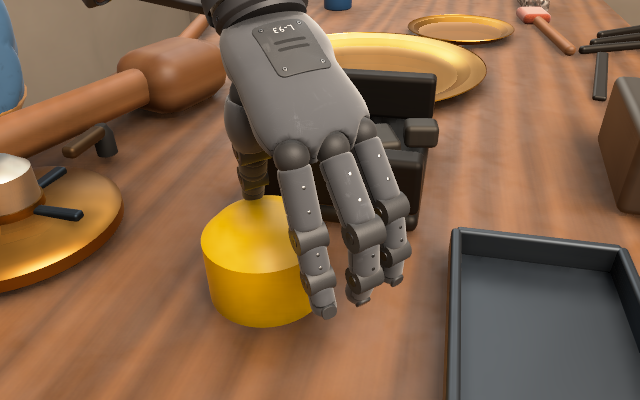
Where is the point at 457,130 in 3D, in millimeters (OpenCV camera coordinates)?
(169, -85, 621)

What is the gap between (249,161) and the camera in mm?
332

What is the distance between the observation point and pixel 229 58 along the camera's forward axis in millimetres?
288

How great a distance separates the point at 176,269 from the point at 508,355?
0.257 m

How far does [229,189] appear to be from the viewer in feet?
1.692

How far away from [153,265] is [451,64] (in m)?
0.594

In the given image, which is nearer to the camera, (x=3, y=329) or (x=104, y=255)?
(x=3, y=329)

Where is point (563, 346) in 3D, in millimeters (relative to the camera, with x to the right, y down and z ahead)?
(158, 95, 329)

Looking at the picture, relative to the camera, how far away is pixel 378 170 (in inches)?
10.96

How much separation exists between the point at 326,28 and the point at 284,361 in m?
0.850

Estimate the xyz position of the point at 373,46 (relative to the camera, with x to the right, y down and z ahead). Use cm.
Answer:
(9.6, -27.6, 91.0)

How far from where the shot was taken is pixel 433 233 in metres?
0.445

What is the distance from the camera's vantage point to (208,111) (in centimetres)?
68.9

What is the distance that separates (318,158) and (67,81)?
2.078 meters

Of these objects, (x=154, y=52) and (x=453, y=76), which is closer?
(x=154, y=52)

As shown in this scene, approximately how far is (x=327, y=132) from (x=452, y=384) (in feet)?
0.505

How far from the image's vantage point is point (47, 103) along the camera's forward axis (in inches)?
21.27

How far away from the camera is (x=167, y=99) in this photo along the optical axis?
642 mm

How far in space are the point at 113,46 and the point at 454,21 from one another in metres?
1.764

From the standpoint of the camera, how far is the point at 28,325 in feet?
1.193

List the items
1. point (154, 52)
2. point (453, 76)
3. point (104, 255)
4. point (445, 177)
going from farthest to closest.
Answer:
point (453, 76)
point (154, 52)
point (445, 177)
point (104, 255)

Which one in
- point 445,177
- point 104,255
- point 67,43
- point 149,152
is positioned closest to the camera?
point 104,255

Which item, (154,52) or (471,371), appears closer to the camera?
(471,371)
